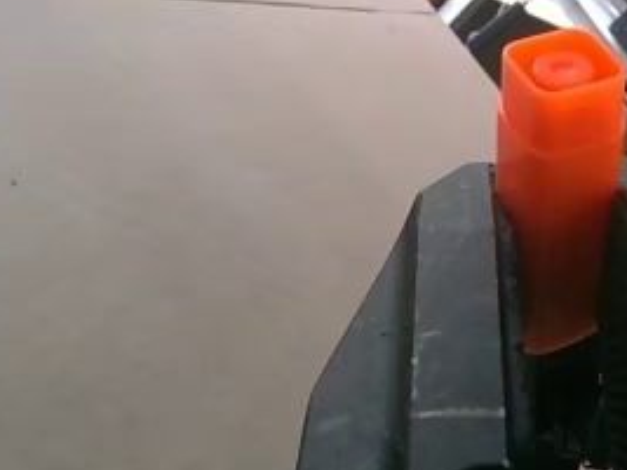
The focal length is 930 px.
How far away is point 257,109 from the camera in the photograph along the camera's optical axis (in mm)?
350

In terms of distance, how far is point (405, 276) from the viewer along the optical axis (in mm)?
76

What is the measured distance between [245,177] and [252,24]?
0.340ft

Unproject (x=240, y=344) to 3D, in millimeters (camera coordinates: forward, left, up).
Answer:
(264, 19, -30)

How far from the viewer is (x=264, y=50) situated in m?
0.384

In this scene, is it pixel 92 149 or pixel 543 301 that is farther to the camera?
pixel 92 149

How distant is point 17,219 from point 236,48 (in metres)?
0.152

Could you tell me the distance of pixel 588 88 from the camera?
7.6 centimetres

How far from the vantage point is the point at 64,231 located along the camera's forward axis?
0.247 meters

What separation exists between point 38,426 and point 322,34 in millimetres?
276

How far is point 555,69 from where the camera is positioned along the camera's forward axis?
78 mm

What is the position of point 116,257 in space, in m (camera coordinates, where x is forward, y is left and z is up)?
(0.254, 0.050, -0.005)

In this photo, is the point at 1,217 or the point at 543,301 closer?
the point at 543,301

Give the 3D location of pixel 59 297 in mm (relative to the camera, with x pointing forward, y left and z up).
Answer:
(234, 59, -14)

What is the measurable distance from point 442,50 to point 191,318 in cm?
34.4

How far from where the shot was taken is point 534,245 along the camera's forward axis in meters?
0.083

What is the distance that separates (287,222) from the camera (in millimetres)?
318

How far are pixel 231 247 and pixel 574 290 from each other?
8.19 inches

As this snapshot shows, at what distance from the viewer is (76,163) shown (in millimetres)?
266

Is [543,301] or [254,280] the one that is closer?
[543,301]

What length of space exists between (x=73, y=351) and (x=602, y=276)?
0.542 feet
